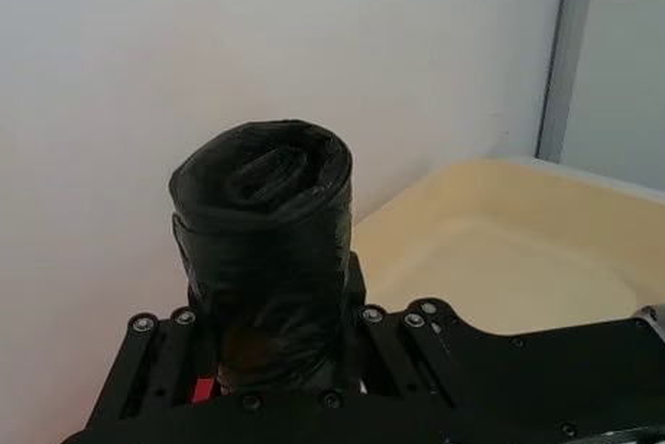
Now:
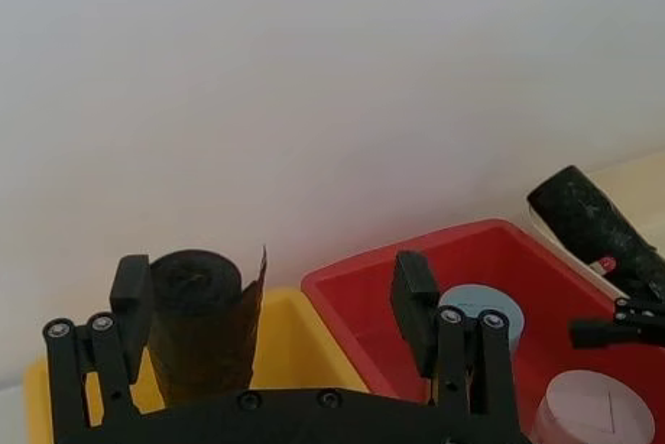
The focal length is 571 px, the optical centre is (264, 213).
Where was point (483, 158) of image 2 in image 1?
hidden
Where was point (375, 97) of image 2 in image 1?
[45, 255]
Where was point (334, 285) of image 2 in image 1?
out of view
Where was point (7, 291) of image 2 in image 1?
out of view
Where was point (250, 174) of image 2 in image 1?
out of view
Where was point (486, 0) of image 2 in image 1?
[145, 124]
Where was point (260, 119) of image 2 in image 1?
out of view
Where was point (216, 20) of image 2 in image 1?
out of view
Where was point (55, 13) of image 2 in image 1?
out of view
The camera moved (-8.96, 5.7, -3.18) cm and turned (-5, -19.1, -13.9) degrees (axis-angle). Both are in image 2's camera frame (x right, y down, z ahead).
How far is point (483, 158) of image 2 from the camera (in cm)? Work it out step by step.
In image 1: hidden, so can't triangulate
Depth by eye ≈ 47.1 cm
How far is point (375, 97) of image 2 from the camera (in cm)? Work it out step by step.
In image 1: (45, 255)
Lens distortion: small
Corrected for the turn = (45, 255) rotated by (5, 19.1, 13.9) degrees = (246, 176)
Disparity in x = 246 - 375 = -129 px
Pixels from centre = 246 - 264 = -18 px
Depth = (focal length × move right - pixels from centre × move ahead) / disparity = (571 × (-8.96) - (-18) × (-3.18)) / (-129) = (-5116.16 - 57.24) / (-129) = -5173.4 / (-129) = 40.1 cm
